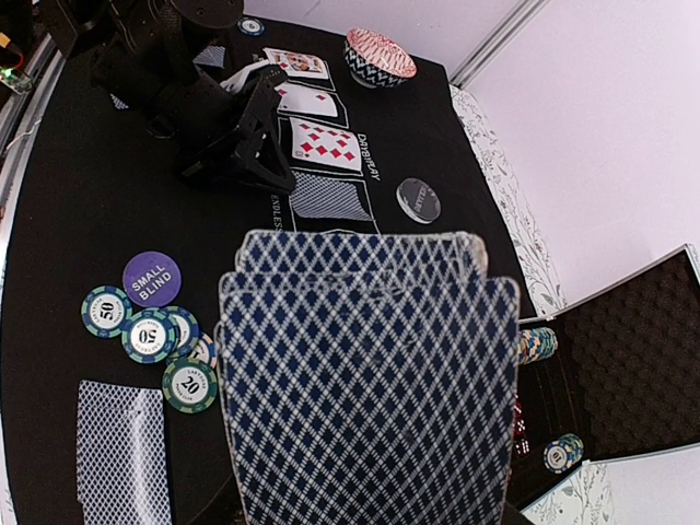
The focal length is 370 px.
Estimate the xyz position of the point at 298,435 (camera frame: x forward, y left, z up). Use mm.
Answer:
(58, 9, -30)

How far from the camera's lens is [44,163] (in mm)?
239

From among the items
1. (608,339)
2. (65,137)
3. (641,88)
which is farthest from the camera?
(641,88)

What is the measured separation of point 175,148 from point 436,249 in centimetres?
32.1

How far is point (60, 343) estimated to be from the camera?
0.20 metres

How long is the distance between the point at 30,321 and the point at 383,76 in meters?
0.48

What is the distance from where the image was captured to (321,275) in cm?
7.1

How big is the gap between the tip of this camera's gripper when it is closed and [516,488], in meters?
0.32

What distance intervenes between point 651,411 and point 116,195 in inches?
22.53

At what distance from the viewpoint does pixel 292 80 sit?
1.432 feet

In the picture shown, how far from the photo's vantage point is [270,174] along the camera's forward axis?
12.01 inches

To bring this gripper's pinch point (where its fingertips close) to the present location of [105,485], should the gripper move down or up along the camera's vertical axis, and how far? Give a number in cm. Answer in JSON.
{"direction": "down", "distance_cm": 9.4}

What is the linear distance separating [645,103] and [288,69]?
0.52 meters

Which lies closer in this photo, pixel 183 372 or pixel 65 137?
pixel 183 372

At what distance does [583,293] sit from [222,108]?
552 mm

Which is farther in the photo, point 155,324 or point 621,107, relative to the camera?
point 621,107

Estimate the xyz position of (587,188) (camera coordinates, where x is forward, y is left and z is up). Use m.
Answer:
(0.501, -0.373, 0.114)

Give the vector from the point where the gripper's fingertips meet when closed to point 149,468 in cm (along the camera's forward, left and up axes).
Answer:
(10.1, 13.5, -8.5)

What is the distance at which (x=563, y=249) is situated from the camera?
1.773ft

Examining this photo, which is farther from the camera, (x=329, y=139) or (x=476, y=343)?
(x=329, y=139)

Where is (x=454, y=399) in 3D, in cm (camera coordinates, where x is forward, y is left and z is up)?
(6.1, -1.8, -2.5)

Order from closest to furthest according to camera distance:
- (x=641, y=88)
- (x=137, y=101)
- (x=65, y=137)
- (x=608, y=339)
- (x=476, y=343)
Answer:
(x=476, y=343), (x=137, y=101), (x=65, y=137), (x=608, y=339), (x=641, y=88)

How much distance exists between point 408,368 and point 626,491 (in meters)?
0.62

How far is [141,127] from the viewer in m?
0.30

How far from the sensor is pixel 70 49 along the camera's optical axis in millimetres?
174

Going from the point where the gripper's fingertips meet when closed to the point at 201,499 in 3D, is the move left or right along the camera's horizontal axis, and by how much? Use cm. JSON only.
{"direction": "left", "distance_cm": 10.4}

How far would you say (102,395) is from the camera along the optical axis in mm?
201
